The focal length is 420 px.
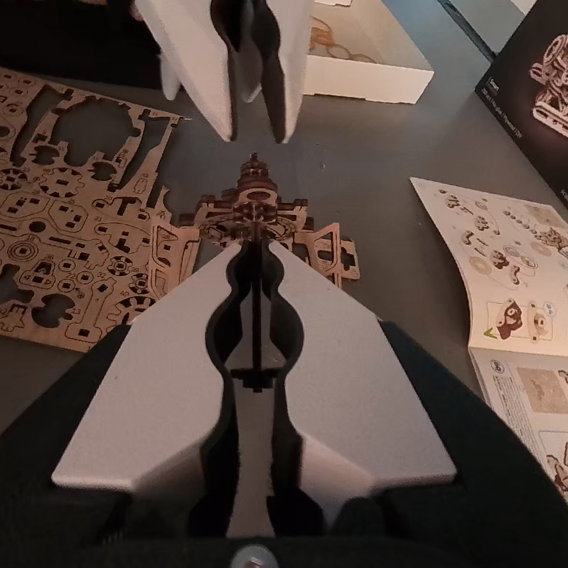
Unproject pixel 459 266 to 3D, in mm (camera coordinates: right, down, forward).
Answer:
(111, -11, 274)

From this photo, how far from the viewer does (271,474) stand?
0.589 ft

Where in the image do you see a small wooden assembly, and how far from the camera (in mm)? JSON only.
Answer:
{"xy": [250, 209], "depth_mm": 147}

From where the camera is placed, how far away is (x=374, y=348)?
9.1cm

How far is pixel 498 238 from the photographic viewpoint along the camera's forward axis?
0.312 meters

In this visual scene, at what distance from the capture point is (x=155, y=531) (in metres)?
0.057

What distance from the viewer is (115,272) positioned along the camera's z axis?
209 mm

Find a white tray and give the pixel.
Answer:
[366, 64]

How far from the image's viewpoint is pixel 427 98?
0.425m

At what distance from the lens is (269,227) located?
5.80 inches

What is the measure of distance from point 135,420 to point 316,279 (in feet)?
0.194

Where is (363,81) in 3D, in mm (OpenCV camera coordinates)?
(68, -176, 368)

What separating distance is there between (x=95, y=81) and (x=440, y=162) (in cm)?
28.1

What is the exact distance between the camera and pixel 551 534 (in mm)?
60

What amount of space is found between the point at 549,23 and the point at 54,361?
0.476 metres
